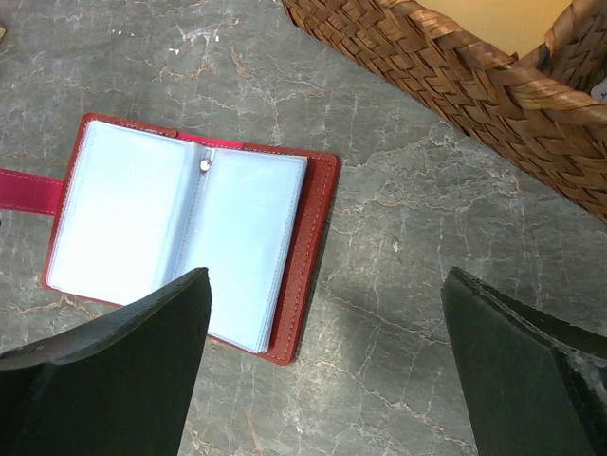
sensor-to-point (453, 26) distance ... 10 centimetres.
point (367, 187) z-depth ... 19 centimetres.
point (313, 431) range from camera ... 19 centimetres.
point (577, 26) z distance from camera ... 9 centimetres.
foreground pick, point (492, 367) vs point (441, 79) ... Point (492, 367).
